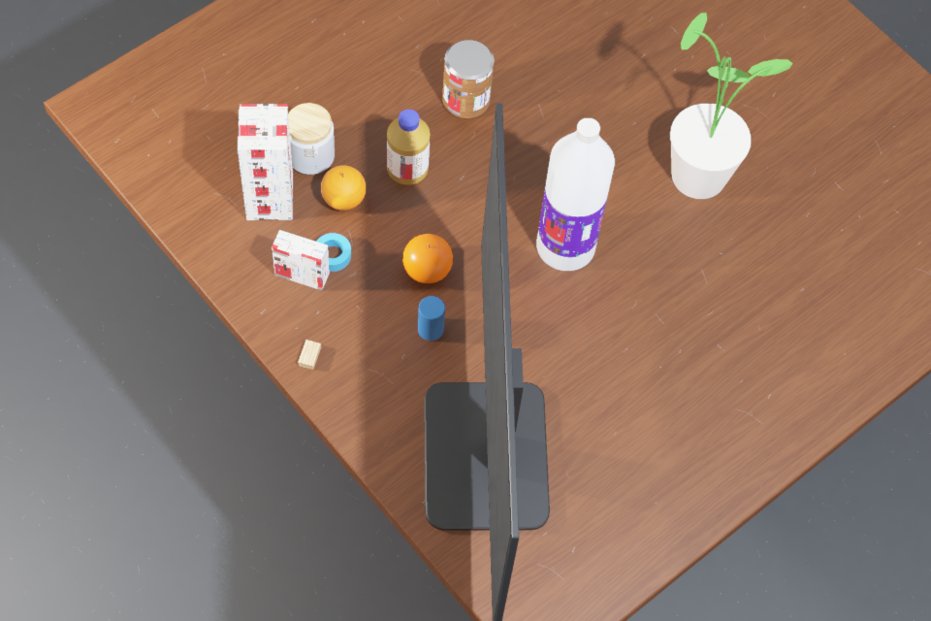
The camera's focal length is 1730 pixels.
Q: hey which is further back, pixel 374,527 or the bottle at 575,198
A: pixel 374,527
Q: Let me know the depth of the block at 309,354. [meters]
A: 2.45 m
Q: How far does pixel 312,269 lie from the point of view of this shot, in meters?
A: 2.46 m
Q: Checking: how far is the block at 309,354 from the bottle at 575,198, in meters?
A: 0.44 m
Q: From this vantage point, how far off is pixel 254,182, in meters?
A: 2.47 m
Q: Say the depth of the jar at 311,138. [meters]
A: 2.52 m
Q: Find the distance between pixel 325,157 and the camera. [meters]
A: 2.57 m
